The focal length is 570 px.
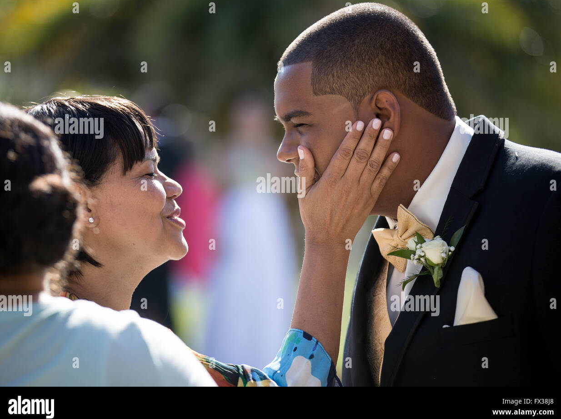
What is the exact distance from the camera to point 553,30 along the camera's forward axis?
26.2 feet

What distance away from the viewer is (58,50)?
837 cm

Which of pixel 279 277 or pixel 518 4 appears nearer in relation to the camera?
pixel 279 277

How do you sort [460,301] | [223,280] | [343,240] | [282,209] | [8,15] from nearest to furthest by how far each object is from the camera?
[460,301]
[343,240]
[223,280]
[282,209]
[8,15]

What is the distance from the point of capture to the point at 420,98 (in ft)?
9.23

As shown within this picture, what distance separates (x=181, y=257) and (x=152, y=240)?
245mm

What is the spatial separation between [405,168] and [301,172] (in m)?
0.52

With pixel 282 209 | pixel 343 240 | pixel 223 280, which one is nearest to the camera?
pixel 343 240

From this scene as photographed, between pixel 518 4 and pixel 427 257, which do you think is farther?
pixel 518 4

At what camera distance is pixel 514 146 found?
263 cm

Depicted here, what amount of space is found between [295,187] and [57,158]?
5964 mm

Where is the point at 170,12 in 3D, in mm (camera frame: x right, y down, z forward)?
(-1574, -2817, 8177)

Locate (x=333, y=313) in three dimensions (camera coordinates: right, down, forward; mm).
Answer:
(243, 477, 2631)

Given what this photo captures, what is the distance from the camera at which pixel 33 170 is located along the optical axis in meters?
1.49

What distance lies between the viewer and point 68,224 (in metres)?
1.57

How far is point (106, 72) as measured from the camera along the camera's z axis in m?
8.58

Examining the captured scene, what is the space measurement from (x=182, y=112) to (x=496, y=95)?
4.58m

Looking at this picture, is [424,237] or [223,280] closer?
[424,237]

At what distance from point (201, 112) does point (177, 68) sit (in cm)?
81

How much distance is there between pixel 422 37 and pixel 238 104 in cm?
556

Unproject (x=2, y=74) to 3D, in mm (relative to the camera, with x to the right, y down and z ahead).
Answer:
(-4067, -1975, 8385)

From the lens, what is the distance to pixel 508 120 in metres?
8.20

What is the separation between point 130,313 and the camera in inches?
64.1
